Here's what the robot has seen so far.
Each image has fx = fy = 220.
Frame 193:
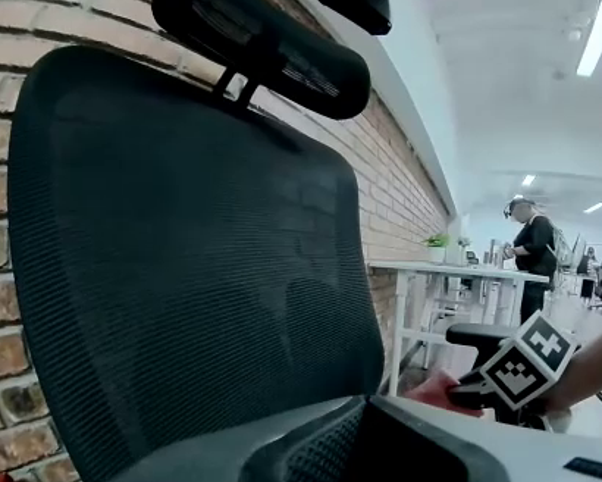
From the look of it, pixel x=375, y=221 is 84.7 cm from the camera.
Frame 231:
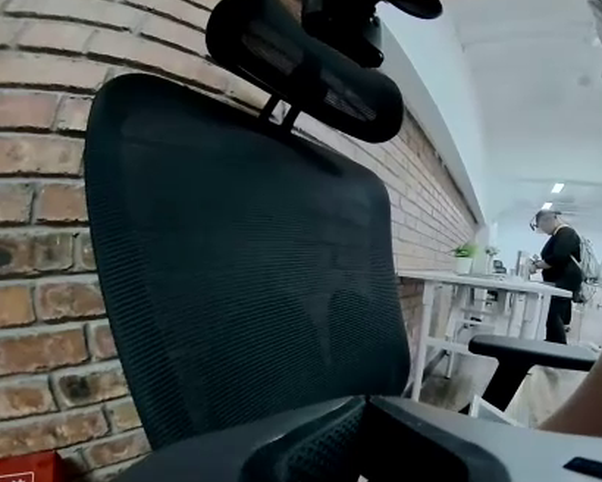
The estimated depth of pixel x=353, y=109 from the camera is 38.7 cm.
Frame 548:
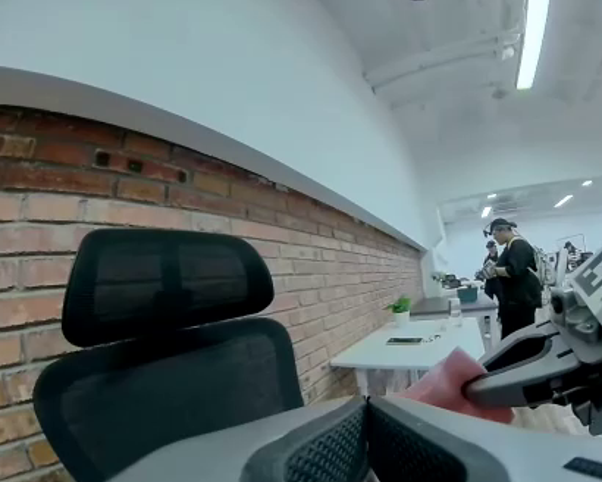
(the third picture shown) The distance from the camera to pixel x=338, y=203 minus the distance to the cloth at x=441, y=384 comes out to 88.4 cm.
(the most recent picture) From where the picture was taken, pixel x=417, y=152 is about 272.6 cm away.
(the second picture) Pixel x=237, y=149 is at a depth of 30.8 cm.
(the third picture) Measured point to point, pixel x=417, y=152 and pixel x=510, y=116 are 134.1 cm apart.
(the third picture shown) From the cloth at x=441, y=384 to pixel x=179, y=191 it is 66.1 cm.
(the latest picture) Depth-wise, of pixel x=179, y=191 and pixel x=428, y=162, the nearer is pixel x=179, y=191.
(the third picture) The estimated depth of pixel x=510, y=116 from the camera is 194.2 cm.
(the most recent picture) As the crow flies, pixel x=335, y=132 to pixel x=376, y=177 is 45.5 cm.
